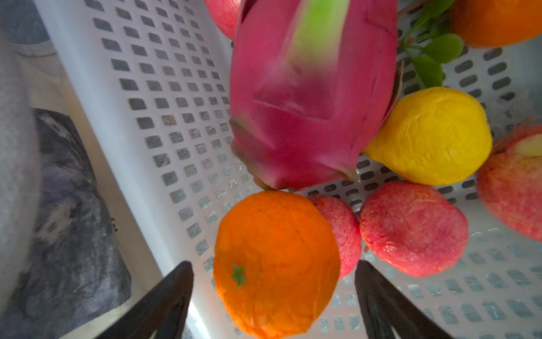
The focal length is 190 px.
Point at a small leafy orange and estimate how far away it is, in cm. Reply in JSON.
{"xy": [277, 262], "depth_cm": 7.9}
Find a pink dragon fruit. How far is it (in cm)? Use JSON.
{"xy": [313, 60], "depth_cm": 6.5}
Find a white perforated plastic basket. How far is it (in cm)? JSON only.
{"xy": [145, 53], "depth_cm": 11.4}
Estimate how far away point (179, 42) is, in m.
0.14
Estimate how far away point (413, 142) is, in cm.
10.0
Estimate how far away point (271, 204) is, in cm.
9.3
